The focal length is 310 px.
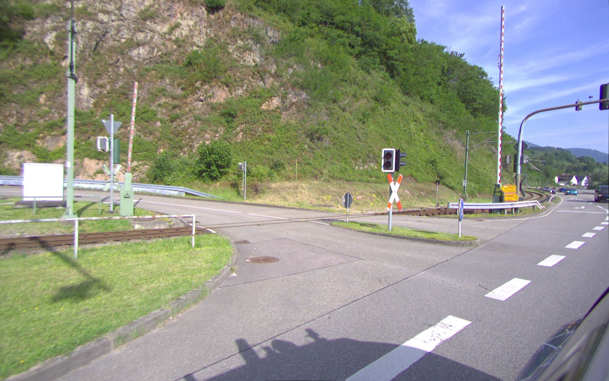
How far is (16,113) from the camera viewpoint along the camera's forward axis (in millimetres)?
30658

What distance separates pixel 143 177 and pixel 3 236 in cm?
1864

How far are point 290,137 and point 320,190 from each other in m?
8.98

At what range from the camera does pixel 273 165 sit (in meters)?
27.7

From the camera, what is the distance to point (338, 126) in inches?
1371

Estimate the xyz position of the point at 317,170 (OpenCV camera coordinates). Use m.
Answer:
(1.47, -1.33, 27.61)

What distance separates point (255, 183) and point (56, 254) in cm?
1841

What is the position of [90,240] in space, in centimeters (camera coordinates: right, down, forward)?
(-630, 154, 946)

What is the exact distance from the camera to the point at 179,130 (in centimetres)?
3202

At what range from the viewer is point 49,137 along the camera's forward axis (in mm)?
30275

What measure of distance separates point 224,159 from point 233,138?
7.17m

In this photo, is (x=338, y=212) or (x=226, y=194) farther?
(x=226, y=194)

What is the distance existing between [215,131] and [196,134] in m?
1.88

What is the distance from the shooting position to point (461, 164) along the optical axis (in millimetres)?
44604

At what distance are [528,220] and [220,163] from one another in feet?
67.2

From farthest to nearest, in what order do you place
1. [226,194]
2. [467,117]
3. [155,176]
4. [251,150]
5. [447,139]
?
1. [467,117]
2. [447,139]
3. [251,150]
4. [155,176]
5. [226,194]

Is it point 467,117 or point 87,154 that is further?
point 467,117

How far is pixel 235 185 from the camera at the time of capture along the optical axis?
25.5m

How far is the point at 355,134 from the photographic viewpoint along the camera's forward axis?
3485 cm

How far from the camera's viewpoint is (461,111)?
187 ft

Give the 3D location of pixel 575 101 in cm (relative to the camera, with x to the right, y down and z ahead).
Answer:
(1511, -451, 1727)

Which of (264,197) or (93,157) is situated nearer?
(264,197)

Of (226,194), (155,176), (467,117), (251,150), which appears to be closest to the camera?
(226,194)
